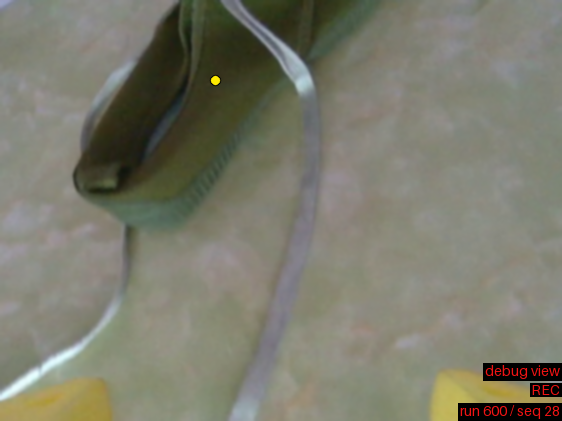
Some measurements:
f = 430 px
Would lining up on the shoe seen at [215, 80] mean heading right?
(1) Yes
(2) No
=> (2)
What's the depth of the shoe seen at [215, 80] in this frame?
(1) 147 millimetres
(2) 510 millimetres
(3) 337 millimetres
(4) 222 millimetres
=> (4)
